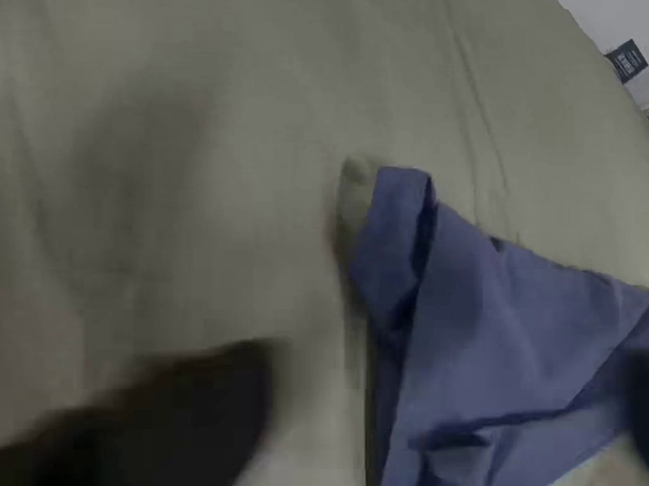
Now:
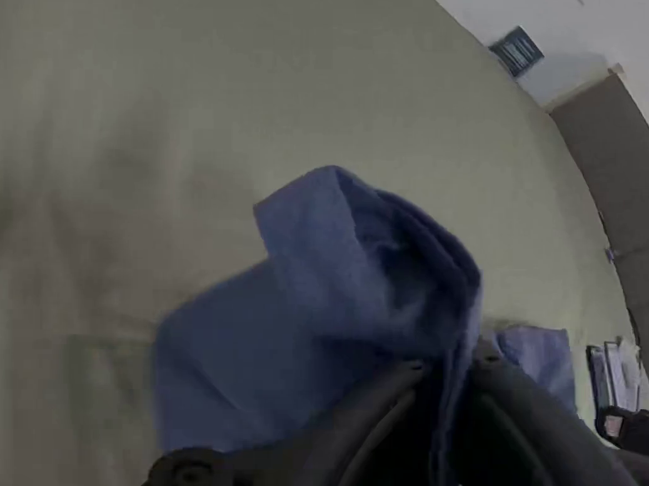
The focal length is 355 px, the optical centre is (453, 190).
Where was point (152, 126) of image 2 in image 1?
[526, 145]
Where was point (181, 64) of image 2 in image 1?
[514, 90]
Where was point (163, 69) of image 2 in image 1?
[509, 93]
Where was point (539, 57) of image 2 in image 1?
[644, 66]
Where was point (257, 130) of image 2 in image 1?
[563, 148]
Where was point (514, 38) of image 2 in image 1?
[626, 49]
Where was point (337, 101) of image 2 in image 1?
[578, 122]
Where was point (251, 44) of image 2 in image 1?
[531, 72]
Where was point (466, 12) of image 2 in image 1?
[589, 24]
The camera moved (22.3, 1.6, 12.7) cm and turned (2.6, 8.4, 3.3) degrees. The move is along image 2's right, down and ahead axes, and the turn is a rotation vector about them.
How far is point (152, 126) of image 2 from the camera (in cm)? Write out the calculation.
Same point in image 1: (526, 145)
Lens distortion: too large to triangulate
Estimated depth ≈ 18.3 cm
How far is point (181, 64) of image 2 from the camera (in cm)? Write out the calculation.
Same point in image 1: (514, 90)
Lens distortion: too large to triangulate
Estimated depth ≈ 21.8 cm
